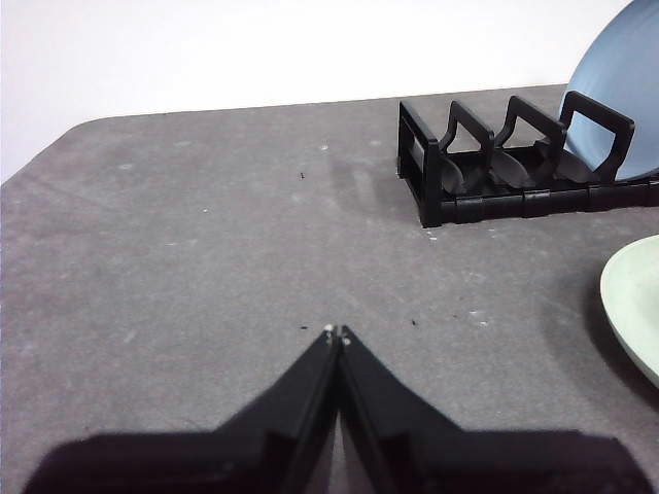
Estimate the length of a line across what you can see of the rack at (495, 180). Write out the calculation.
True span ≈ 20.6 cm
Edges: (397, 165), (626, 151)
Span in pixels = √((626 - 397)² + (165 - 151)²) = 229 px
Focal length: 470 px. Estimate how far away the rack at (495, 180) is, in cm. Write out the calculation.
Depth = focal length × true span / span in pixels = 470 × 20.6 / 229 = 42.3 cm
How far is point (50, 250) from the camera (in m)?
0.40
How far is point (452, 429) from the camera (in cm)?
7.8
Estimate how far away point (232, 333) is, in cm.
30.6
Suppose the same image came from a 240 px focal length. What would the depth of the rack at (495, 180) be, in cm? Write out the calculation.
Depth = focal length × true span / span in pixels = 240 × 20.6 / 229 = 21.6 cm
